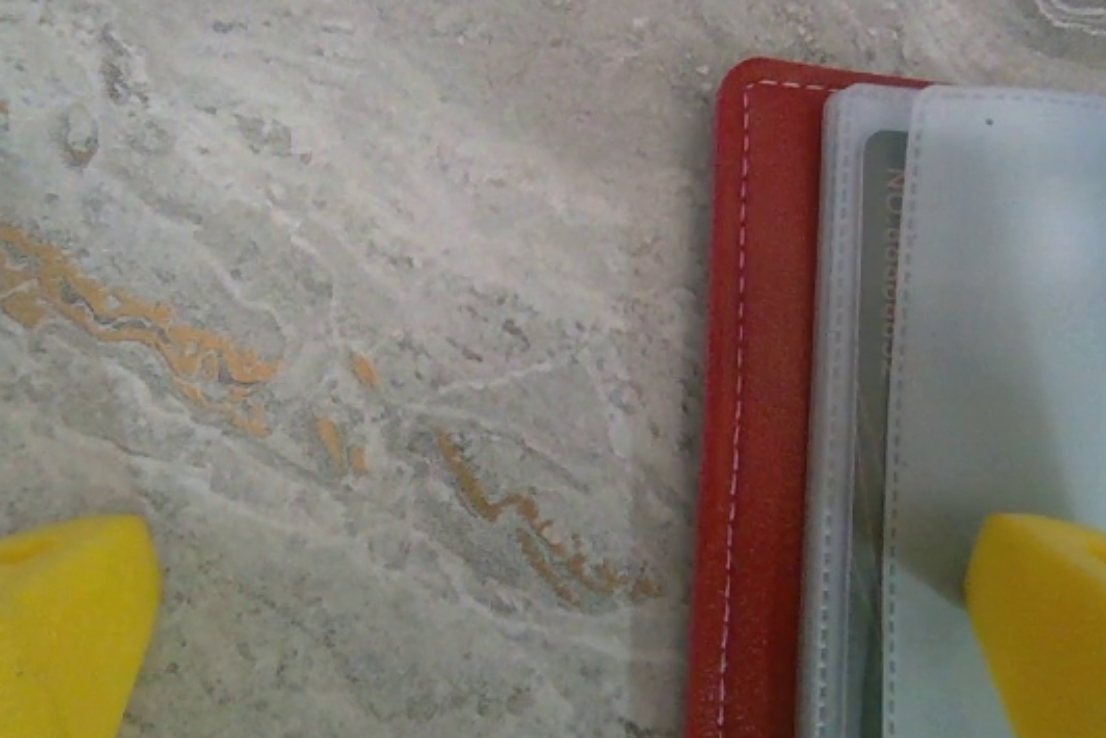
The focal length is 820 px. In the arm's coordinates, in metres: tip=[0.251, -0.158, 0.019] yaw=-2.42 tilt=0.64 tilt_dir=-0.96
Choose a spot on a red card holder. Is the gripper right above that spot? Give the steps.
Red card holder: at (772, 100)
Going straight down, the gripper lands at: (555, 553)
Offset right in the image ≈ 0.028 m
Offset up in the image ≈ 0.058 m
Image right, in the arm's axes = (cos(yaw), sin(yaw)) = (cos(-2.42), sin(-2.42)) = (-0.751, -0.661)
Image up, in the arm's axes = (-sin(yaw), cos(yaw)) = (0.661, -0.751)
Move = offset right × image right + offset up × image up = 0.028 × (-0.751, -0.661) + 0.058 × (0.661, -0.751) = (0.017, -0.062) m
New position = tip + move = (0.251, -0.158) + (0.017, -0.062) = (0.268, -0.220) m
Distance to move = √(0.017² + (-0.062)²) = 0.064 m
Lined up (within 0.02 m)? 0.064 ≥ 0.02, so no
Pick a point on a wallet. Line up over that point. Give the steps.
Wallet: at (957, 285)
Going straight down, the gripper lands at: (555, 553)
Offset right in the image ≈ 0.049 m
Offset up in the image ≈ 0.033 m
Image right, in the arm's axes = (cos(yaw), sin(yaw)) = (cos(-2.42), sin(-2.42)) = (-0.751, -0.661)
Image up, in the arm's axes = (-sin(yaw), cos(yaw)) = (0.661, -0.751)
Move = offset right × image right + offset up × image up = 0.049 × (-0.751, -0.661) + 0.033 × (0.661, -0.751) = (-0.015, -0.057) m
New position = tip + move = (0.251, -0.158) + (-0.015, -0.057) = (0.236, -0.215) m
Distance to move = √((-0.015)² + (-0.057)²) = 0.059 m
Lined up already (within 0.02 m)? 0.059 ≥ 0.02, so no
